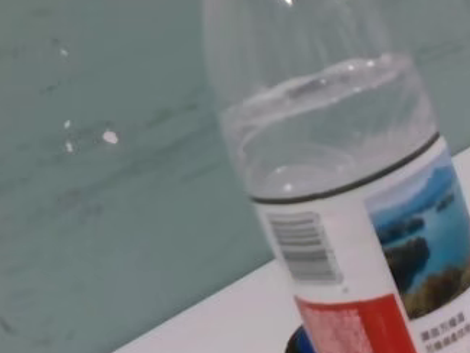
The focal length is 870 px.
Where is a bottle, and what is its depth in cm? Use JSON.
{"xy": [339, 154], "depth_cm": 25.3}
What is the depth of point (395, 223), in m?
0.259
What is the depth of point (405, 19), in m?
0.630
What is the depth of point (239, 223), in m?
0.588
